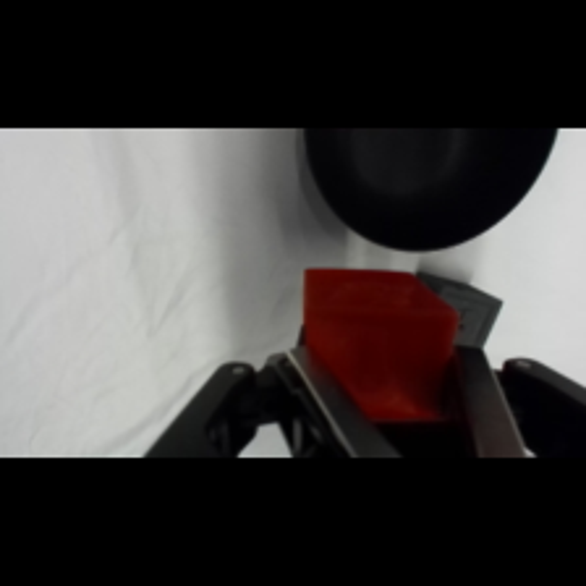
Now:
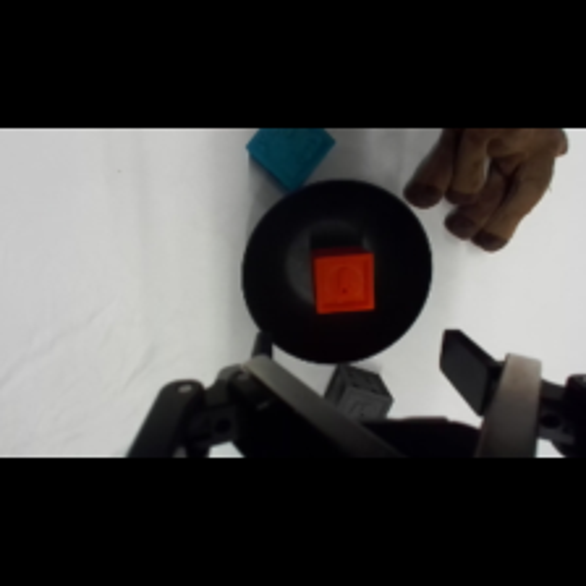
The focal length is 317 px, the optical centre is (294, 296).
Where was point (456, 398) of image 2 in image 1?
[566, 310]
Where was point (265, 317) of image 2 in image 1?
[334, 199]
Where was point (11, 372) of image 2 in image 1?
[24, 316]
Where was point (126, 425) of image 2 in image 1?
[165, 372]
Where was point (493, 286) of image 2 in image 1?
out of view
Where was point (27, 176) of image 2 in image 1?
out of view
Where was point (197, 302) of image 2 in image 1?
[239, 205]
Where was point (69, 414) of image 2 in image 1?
[97, 364]
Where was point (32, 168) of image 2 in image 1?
out of view
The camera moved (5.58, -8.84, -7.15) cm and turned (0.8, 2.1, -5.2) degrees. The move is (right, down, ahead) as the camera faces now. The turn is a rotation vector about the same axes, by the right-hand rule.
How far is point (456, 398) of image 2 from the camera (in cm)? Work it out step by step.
Same point in image 1: (566, 310)
Lens distortion: small
Corrected for the turn = (566, 310) rotated by (-0.8, -2.1, 5.2) degrees = (544, 337)
Shift in x = 544 - 456 = 88 px
Pixels from centre = 544 - 294 = 250 px
Depth = (focal length * move right - pixels from centre * move ahead) / shift = (317 * 5.58 - 250 * (-7.15)) / 88 = (1768.86 - (-1787.5)) / 88 = 3556.36 / 88 = 40.4 cm
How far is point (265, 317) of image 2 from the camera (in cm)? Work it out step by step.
Same point in image 1: (334, 199)
Lens distortion: small
Corrected for the turn = (334, 199) rotated by (-0.8, -2.1, 5.2) degrees = (330, 208)
Shift in y = 208 - 317 = -109 px
Pixels from centre = 208 - 296 = -88 px
Depth = (focal length * move down - pixels from centre * move ahead) / shift = (317 * (-8.84) - (-88) * (-7.15)) / (-109) = (-2802.28 - 629.2) / (-109) = -3431.48 / (-109) = 31.5 cm
